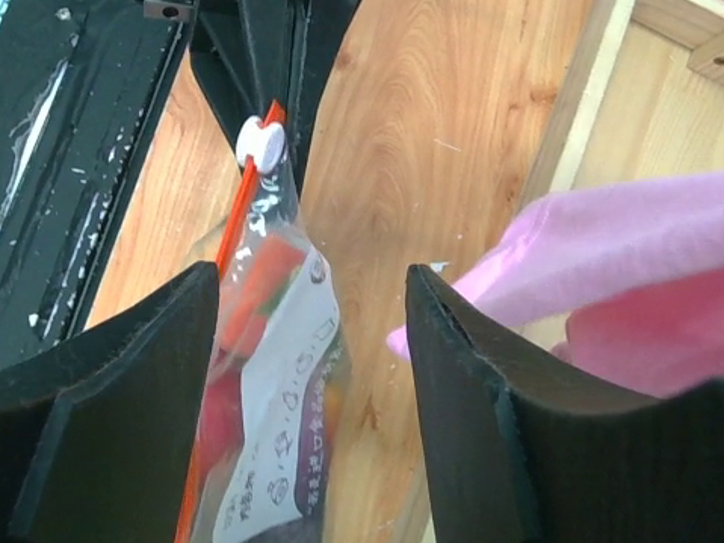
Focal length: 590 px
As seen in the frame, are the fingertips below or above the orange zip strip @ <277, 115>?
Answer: Below.
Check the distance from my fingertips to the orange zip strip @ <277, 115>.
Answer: Approximately 6.1 cm.
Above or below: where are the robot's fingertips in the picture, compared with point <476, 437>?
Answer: Above.
